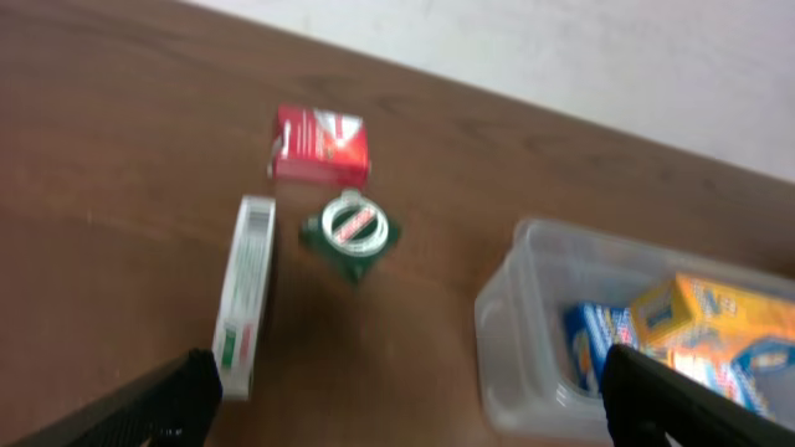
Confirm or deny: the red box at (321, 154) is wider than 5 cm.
Yes.
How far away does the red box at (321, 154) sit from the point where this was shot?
Around 36.7 cm.
